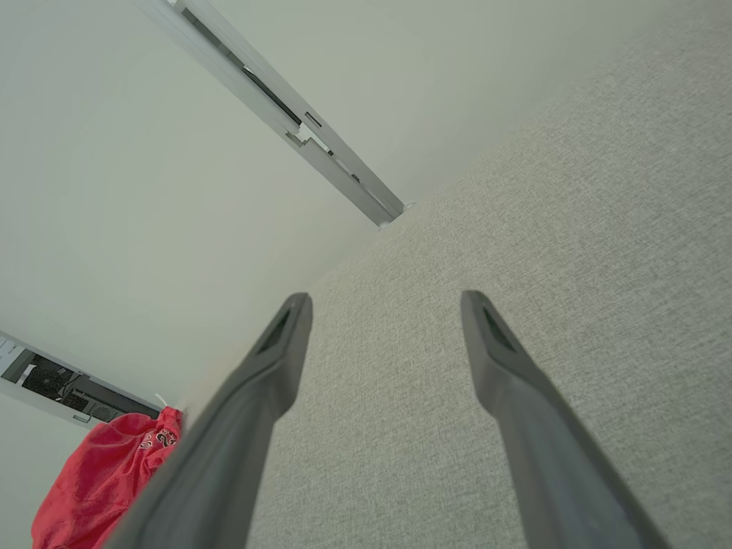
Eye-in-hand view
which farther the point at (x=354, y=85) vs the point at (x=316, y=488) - the point at (x=354, y=85)
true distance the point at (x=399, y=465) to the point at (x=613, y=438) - 121 mm
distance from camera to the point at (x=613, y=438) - 160 mm
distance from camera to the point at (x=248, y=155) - 739 mm
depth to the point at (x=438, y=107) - 678 mm
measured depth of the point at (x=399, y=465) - 230 mm
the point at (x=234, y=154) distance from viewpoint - 737 mm
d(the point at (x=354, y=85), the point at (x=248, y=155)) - 245 mm
